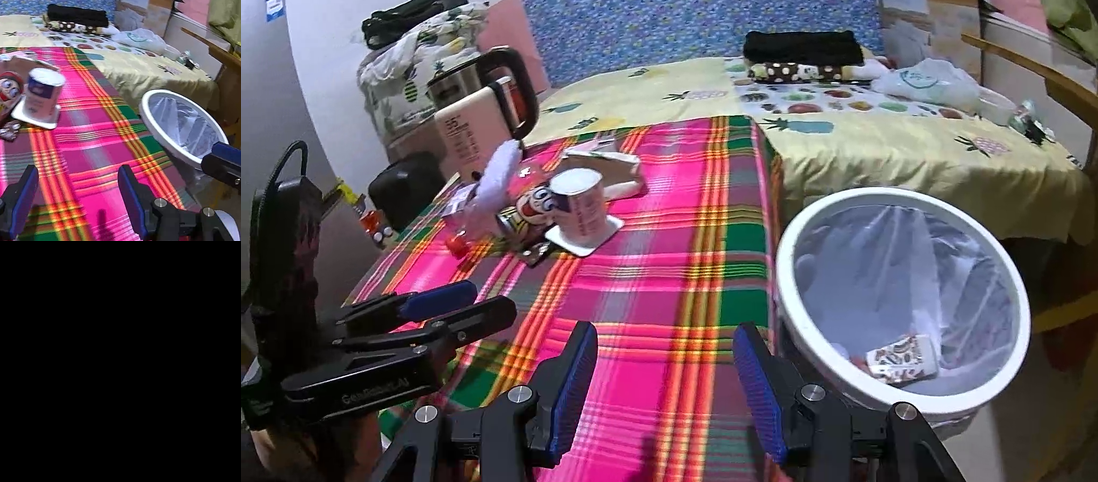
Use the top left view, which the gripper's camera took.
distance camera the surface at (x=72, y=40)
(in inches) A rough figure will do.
32 inches
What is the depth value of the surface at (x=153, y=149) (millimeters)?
261 millimeters
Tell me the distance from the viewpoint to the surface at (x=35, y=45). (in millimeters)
638 millimeters
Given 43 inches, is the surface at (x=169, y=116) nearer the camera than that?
Yes
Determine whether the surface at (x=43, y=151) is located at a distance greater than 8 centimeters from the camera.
Yes
